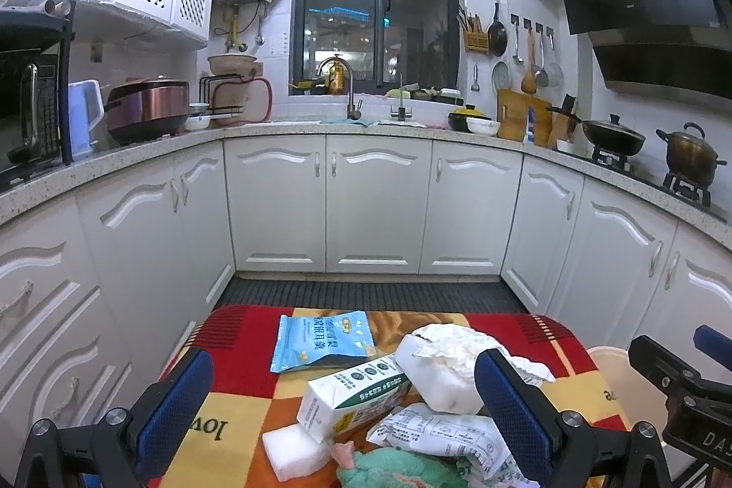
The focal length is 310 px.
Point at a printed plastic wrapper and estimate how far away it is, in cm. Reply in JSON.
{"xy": [450, 435], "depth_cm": 20.4}
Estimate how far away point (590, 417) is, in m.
0.251
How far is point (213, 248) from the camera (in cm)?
120.4
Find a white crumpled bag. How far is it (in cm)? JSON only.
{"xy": [442, 367], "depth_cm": 23.5}
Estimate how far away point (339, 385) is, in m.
0.242
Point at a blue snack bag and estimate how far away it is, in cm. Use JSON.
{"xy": [321, 341], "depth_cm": 34.2}
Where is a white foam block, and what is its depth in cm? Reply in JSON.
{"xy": [295, 450], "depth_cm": 22.6}
